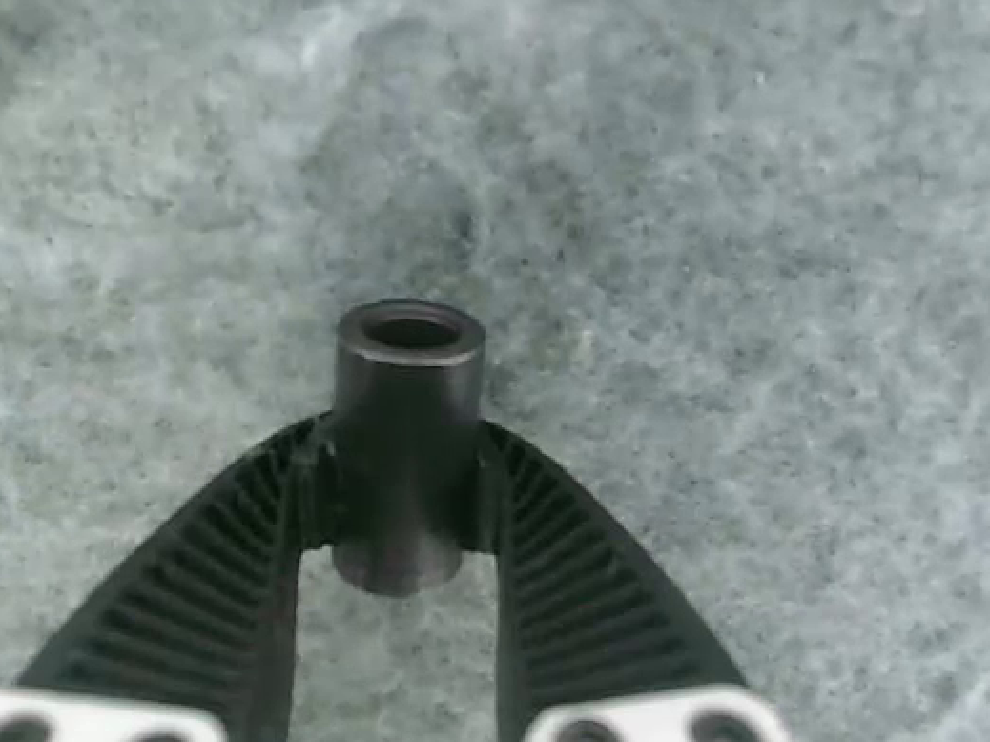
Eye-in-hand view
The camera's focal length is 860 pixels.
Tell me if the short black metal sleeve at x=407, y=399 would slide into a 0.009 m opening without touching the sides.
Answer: no
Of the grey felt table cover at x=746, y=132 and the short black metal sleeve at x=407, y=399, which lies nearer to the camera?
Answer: The short black metal sleeve is nearer the lens.
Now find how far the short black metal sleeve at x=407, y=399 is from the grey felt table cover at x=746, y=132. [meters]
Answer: My estimate is 0.06 m.
